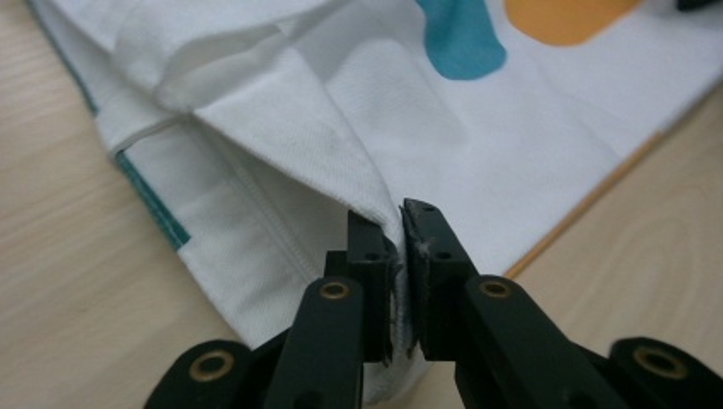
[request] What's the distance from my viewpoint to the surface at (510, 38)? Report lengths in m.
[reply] Around 0.193 m.
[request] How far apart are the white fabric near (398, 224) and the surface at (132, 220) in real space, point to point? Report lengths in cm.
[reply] Around 8.0 cm.
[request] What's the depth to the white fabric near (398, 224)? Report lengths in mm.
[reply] Around 92 mm.
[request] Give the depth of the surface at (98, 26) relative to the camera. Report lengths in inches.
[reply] Around 6.1 in.
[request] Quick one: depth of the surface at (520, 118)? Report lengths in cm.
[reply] Around 17.1 cm.
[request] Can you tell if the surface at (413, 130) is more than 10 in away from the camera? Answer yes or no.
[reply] No.
